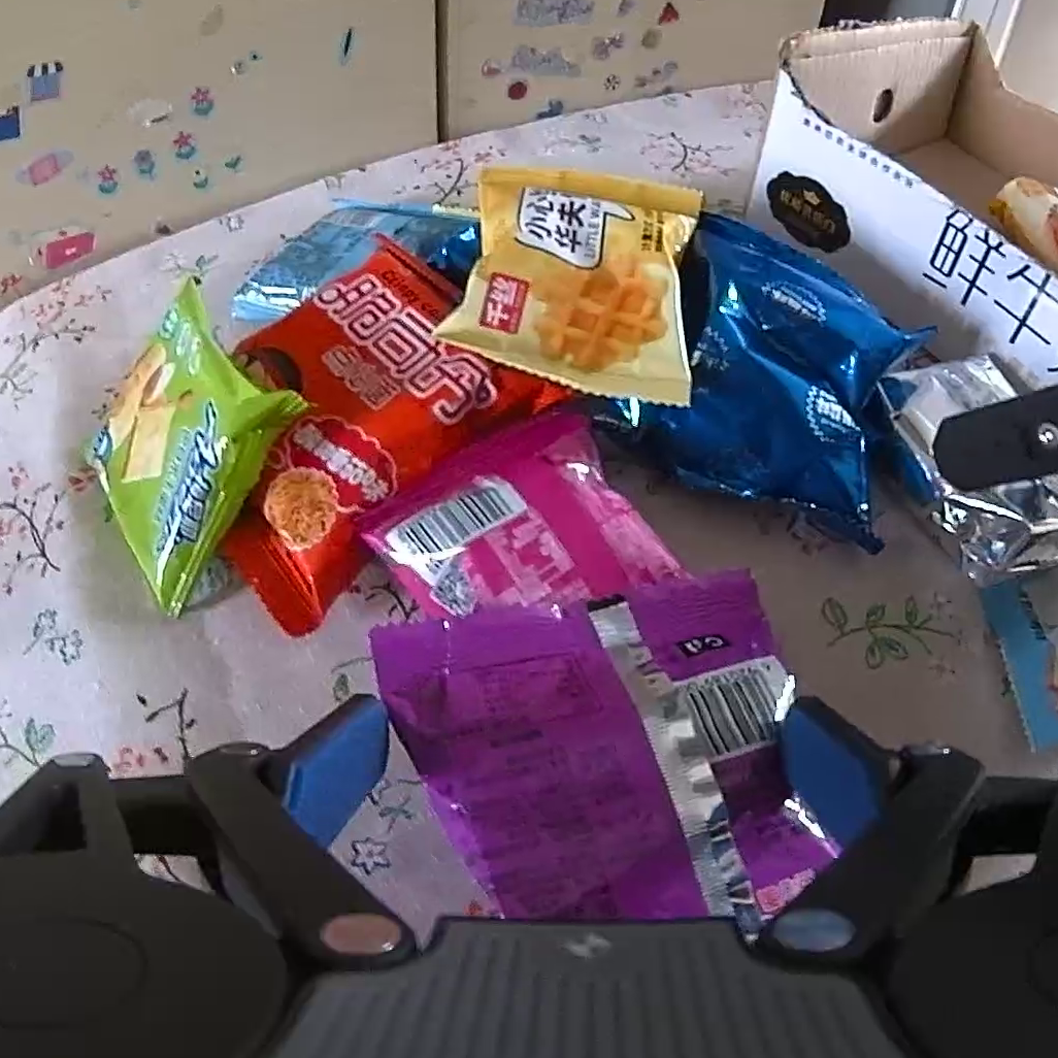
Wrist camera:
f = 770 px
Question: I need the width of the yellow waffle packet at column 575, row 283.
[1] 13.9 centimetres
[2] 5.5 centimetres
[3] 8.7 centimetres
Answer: 2

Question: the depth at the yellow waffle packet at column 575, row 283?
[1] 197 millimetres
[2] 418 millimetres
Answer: 1

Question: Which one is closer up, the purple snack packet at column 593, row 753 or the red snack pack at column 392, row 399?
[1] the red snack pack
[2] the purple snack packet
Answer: 2

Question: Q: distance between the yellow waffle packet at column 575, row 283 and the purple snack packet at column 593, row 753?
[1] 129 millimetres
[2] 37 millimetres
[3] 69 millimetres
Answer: 1

